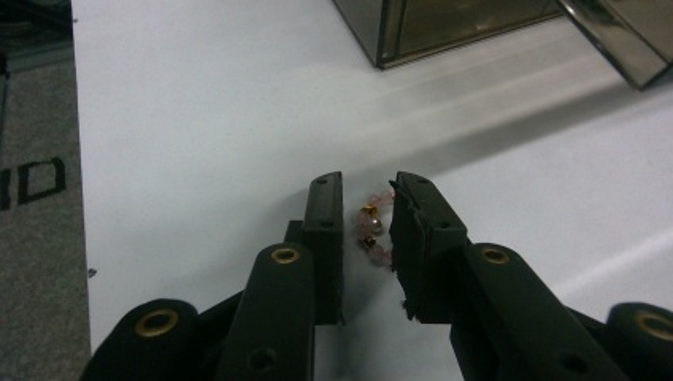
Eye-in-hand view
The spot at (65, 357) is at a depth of 68 centimetres.
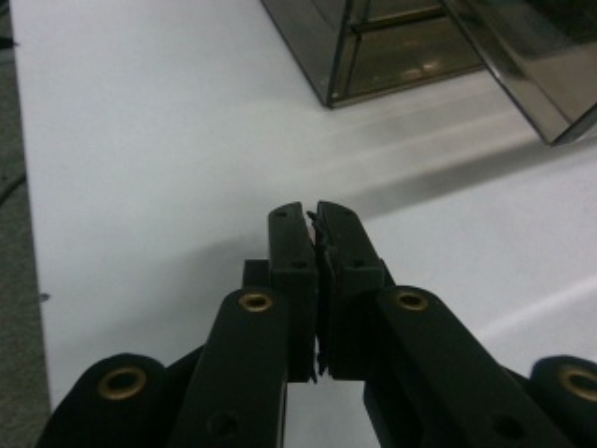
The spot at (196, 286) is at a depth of 13 centimetres.
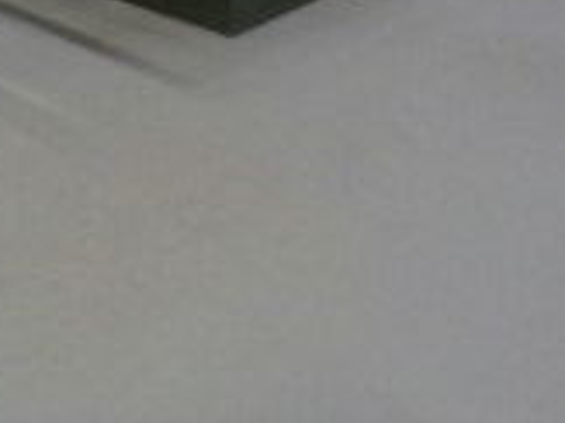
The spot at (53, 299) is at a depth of 22 centimetres.
